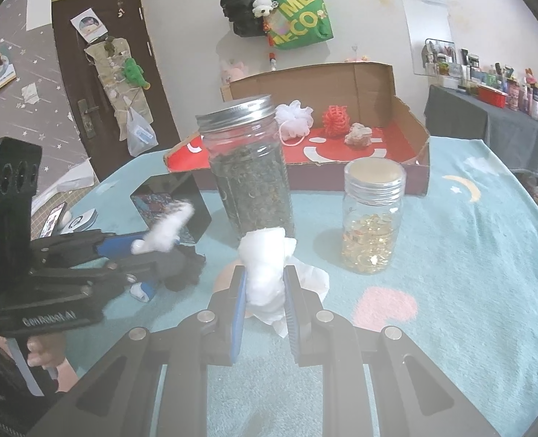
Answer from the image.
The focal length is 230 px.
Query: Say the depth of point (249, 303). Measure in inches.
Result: about 4.2 in
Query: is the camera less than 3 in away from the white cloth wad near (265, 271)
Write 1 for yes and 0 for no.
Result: 0
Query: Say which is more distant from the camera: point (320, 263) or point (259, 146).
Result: point (320, 263)
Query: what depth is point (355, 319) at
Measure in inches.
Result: about 5.1 in
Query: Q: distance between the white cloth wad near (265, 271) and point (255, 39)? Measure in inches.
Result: about 56.5 in
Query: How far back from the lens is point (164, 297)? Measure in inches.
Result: about 6.9 in
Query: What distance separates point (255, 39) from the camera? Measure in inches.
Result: about 40.7 in
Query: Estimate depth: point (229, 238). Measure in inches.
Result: about 8.9 in
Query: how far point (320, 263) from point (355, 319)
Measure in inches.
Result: about 2.3 in
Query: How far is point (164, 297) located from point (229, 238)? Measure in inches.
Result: about 3.5 in
